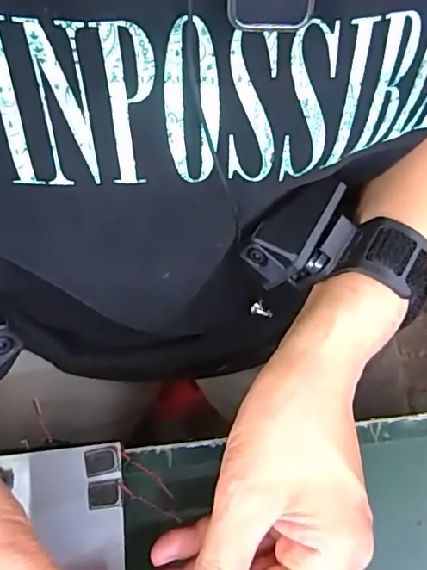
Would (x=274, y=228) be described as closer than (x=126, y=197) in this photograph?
No

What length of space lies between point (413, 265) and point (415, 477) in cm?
11.7

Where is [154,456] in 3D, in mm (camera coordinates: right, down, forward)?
(-31, 94, 303)

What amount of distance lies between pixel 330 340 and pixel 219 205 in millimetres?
75

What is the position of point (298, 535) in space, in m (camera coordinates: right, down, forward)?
(0.034, 0.098, 0.212)

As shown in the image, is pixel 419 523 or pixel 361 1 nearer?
pixel 361 1

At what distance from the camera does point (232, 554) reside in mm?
214

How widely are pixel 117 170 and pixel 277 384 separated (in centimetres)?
10.8

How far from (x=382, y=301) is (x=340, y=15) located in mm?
124

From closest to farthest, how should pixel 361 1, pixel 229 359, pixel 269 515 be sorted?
pixel 361 1
pixel 269 515
pixel 229 359

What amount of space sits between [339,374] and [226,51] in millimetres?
137

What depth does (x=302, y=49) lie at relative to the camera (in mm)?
180

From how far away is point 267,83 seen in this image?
0.187 m

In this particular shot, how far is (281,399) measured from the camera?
0.730 feet

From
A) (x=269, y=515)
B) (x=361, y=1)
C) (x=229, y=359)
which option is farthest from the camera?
(x=229, y=359)

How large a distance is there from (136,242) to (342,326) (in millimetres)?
98

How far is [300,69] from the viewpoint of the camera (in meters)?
0.184

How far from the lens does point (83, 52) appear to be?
0.180 metres

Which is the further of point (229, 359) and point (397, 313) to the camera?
point (229, 359)

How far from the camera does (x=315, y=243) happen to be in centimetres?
26.8

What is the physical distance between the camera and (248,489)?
0.212 metres

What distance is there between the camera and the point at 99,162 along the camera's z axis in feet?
0.688

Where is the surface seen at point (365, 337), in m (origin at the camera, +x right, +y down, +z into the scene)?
(0.069, 0.023, 0.241)
